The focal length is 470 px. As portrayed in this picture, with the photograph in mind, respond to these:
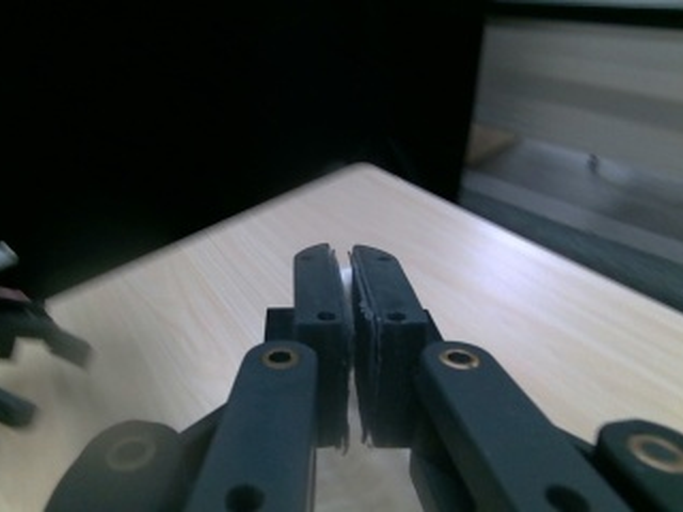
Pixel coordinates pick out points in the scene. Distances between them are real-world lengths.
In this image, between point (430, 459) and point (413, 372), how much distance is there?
0.013 m

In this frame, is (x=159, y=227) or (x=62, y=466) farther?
(x=159, y=227)

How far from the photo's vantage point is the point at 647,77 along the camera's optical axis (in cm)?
131.2

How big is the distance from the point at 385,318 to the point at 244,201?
3.216 ft

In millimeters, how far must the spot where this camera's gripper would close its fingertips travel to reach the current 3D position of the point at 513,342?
342

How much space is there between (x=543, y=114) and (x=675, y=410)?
4.641ft

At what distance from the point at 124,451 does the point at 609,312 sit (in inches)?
18.07

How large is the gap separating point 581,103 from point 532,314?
4.193 feet

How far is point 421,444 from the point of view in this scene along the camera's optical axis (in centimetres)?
7.6

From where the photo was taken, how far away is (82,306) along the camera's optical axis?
20.35 inches

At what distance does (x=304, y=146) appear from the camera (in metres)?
1.070

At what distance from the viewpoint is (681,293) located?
4.336ft

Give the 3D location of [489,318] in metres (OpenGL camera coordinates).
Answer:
(0.134, -0.058, -0.437)

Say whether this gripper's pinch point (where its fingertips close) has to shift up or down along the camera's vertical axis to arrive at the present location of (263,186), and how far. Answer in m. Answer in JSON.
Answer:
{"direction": "up", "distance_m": 0.163}

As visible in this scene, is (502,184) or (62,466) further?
(502,184)

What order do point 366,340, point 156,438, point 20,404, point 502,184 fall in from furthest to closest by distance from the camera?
point 502,184 > point 20,404 > point 366,340 > point 156,438

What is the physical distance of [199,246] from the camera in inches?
23.20

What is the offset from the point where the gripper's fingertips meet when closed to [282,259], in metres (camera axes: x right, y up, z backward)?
(-0.069, 0.003, -0.433)

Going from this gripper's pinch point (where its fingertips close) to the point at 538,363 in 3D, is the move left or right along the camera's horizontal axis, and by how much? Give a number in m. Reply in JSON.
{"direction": "right", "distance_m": 0.161}

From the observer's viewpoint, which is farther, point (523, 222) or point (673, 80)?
point (523, 222)

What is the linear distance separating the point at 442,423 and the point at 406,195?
0.583m

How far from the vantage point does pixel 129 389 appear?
1.350ft

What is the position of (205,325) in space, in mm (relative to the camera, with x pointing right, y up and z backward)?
(-140, -72, -468)

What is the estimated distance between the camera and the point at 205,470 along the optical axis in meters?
0.048

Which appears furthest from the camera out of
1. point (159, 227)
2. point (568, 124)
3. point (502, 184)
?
point (502, 184)

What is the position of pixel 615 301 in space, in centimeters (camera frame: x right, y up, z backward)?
(24.6, -4.1, -44.0)

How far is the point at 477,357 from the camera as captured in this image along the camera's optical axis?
73mm
